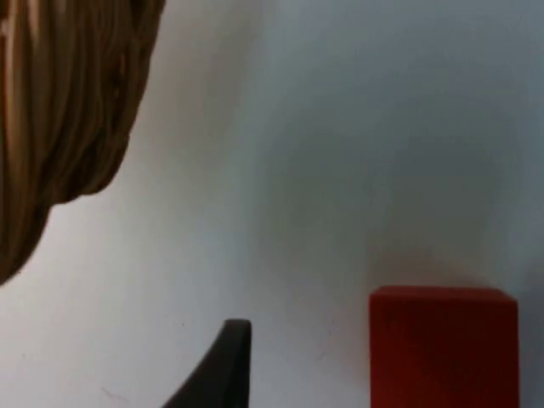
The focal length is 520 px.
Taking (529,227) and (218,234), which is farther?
(218,234)

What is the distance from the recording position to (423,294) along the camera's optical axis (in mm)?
192

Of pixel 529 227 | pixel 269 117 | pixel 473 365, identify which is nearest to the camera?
pixel 473 365

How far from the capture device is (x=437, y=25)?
234mm

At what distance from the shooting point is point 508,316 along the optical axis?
6.78 inches

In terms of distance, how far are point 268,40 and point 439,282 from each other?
14.1 centimetres

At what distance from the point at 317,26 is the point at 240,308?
0.463ft

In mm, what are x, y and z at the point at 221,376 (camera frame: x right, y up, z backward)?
(-9, -27, -90)

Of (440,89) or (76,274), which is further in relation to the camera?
(76,274)

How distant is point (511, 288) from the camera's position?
0.714 ft

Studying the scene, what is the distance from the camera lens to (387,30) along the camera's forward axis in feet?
0.79

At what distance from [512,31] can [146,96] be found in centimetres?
17.7

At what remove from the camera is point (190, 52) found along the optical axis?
0.27 metres

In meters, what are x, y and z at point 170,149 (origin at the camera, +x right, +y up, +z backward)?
(-0.052, 0.036, -0.268)

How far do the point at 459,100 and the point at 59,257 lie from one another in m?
0.22

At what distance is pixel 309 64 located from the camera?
9.85 inches

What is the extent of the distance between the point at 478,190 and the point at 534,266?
1.50 inches

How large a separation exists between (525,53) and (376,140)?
0.07 m

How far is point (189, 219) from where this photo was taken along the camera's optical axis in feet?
0.86

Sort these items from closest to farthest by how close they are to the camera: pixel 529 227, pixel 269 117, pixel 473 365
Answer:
pixel 473 365 → pixel 529 227 → pixel 269 117

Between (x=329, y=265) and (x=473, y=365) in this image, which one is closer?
(x=473, y=365)

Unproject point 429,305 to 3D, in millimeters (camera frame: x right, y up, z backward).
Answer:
(55, -30, -179)

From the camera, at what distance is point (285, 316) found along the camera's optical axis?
0.802 ft
